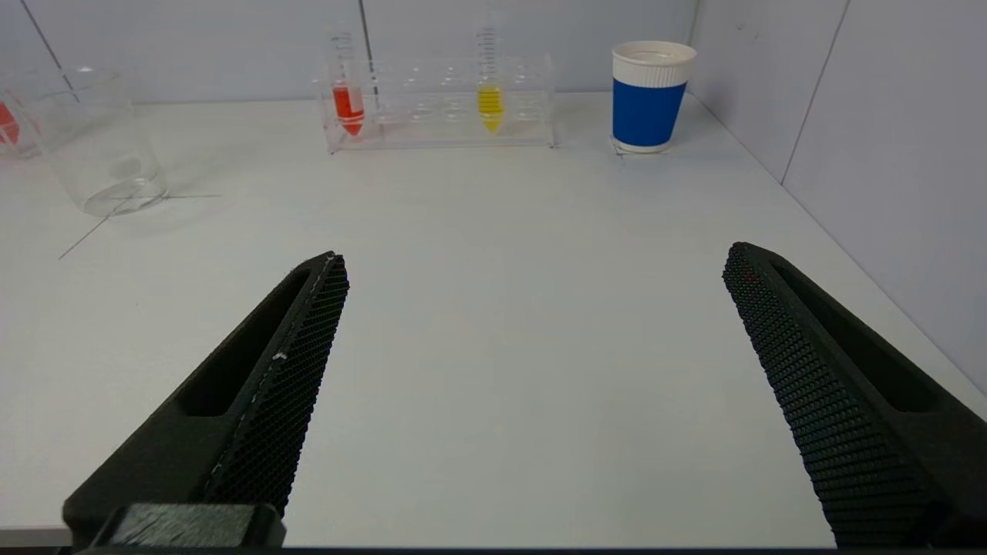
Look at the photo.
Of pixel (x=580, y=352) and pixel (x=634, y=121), pixel (x=580, y=352) is lower.
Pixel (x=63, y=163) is 49 mm above the table.
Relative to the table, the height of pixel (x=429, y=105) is 40 mm.
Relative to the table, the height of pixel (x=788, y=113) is 55 mm.
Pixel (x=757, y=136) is 18 mm above the table.
